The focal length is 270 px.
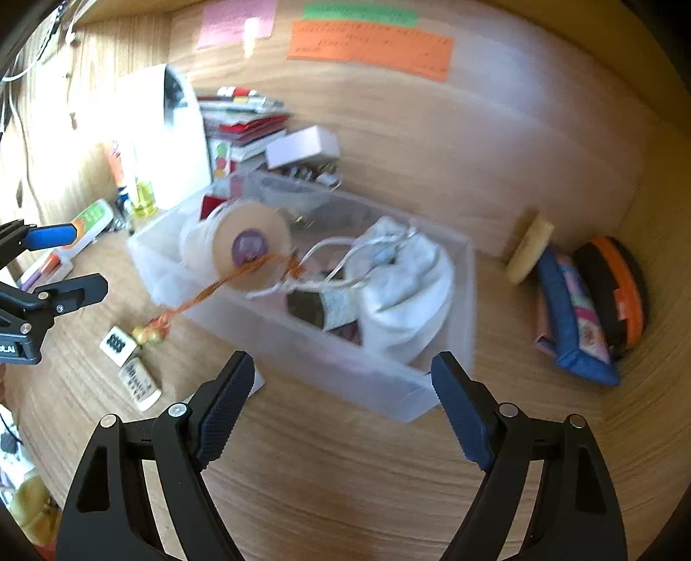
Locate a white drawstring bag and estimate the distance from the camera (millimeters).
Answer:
(406, 298), 159 millimeters

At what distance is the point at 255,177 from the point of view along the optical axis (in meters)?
0.272

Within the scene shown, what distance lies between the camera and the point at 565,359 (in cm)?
17.9

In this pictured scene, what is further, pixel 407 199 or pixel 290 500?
pixel 407 199

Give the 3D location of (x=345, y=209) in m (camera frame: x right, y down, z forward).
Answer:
(0.004, -0.076, 0.256)

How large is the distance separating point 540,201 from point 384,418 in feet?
1.071

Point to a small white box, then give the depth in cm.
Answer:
(302, 147), 27.2 cm

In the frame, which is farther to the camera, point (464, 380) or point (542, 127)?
point (542, 127)

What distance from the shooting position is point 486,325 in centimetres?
25.3

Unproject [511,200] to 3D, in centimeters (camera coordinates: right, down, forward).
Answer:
(22.5, -11.5, 28.7)

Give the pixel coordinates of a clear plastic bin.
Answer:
(328, 358)

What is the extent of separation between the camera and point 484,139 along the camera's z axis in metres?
0.255

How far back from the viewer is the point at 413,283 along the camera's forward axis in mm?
163

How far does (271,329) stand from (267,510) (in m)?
0.119

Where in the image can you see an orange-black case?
(618,289)

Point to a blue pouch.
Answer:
[575, 311]

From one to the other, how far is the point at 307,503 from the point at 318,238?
25.5 centimetres

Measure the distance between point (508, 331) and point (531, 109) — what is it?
26.8 centimetres

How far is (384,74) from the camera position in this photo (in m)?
0.243

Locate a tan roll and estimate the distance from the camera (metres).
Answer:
(253, 246), 0.173 metres

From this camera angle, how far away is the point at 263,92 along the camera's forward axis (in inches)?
11.74

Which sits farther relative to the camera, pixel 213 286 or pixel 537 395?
pixel 537 395

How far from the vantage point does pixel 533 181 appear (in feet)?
0.848
